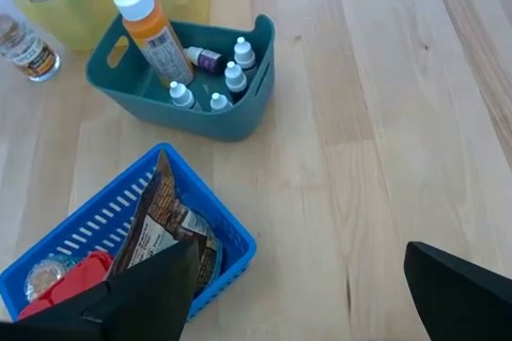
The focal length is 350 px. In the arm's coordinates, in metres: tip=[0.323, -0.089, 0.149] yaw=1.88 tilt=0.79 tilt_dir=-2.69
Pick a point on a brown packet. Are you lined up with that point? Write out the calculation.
Brown packet: at (166, 223)
Where the gripper would land if lowered vertically: (315, 310)
Error right in the image ≈ -0.084 m
Error up in the image ≈ 0.043 m
Image right, in the arm's axes = (cos(yaw), sin(yaw)) = (cos(1.88), sin(1.88)) = (-0.304, 0.953)
Image up, in the arm's axes = (-sin(yaw), cos(yaw)) = (-0.953, -0.304)
Move = error right × image right + error up × image up = -0.084 × (-0.304, 0.953) + 0.043 × (-0.953, -0.304) = (-0.015, -0.093) m
Target = tip + move = (0.323, -0.089) + (-0.015, -0.093) = (0.308, -0.182) m
Distance to move = √((-0.015)² + (-0.093)²) = 0.094 m
Lined up (within 0.02 m)? 0.094 ≥ 0.02, so no
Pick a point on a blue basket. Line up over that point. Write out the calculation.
Blue basket: at (92, 230)
Where the gripper would land if lowered vertically: (315, 310)
Error right in the image ≈ -0.163 m
Error up in the image ≈ 0.057 m
Image right, in the arm's axes = (cos(yaw), sin(yaw)) = (cos(1.88), sin(1.88)) = (-0.304, 0.953)
Image up, in the arm's axes = (-sin(yaw), cos(yaw)) = (-0.953, -0.304)
Move = error right × image right + error up × image up = -0.163 × (-0.304, 0.953) + 0.057 × (-0.953, -0.304) = (-0.005, -0.173) m
Target = tip + move = (0.323, -0.089) + (-0.005, -0.173) = (0.318, -0.262) m
Distance to move = √((-0.005)² + (-0.173)²) = 0.173 m
Lined up to begin with (within 0.02 m)? 0.173 ≥ 0.02, so no
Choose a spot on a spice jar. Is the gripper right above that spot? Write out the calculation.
Spice jar: at (21, 46)
Where the gripper would land if lowered vertically: (315, 310)
Error right in the image ≈ -0.280 m
Error up in the image ≈ 0.256 m
Image right, in the arm's axes = (cos(yaw), sin(yaw)) = (cos(1.88), sin(1.88)) = (-0.304, 0.953)
Image up, in the arm's axes = (-sin(yaw), cos(yaw)) = (-0.953, -0.304)
Move = error right × image right + error up × image up = -0.280 × (-0.304, 0.953) + 0.256 × (-0.953, -0.304) = (-0.159, -0.345) m
Target = tip + move = (0.323, -0.089) + (-0.159, -0.345) = (0.164, -0.434) m
Distance to move = √((-0.159)² + (-0.345)²) = 0.380 m
Lined up (within 0.02 m)? 0.380 ≥ 0.02, so no
